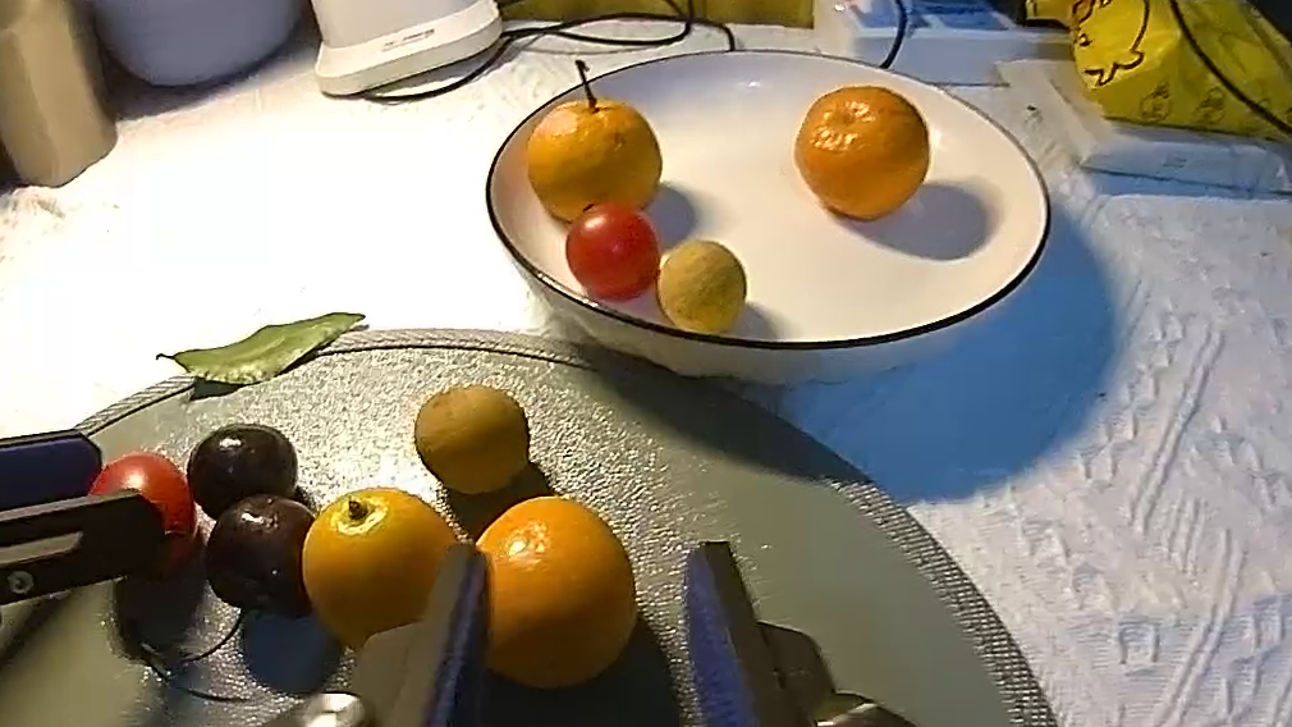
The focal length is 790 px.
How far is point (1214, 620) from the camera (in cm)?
13.4
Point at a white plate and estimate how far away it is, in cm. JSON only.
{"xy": [842, 298], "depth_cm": 22.1}
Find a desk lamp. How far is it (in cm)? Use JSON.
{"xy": [402, 3], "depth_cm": 38.9}
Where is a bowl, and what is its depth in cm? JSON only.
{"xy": [202, 3], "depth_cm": 35.8}
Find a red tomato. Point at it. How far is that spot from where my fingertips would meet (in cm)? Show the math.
Where the fingertips would meet: pixel (594, 577), depth ≈ 12.9 cm
Red tomato: pixel (614, 252), depth ≈ 21.6 cm
Ahead = object depth − fingertip depth = 21.6 − 12.9 = 8.7 cm
Right of the fingertips ≈ 0.6 cm
Down from the fingertips ≈ -6.6 cm
Straight-line distance = √(ahead² + right² + down²) = √(8.7² + 0.6² + (-6.6)²) = 10.9 cm
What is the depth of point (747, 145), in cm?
28.6
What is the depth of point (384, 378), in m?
0.220
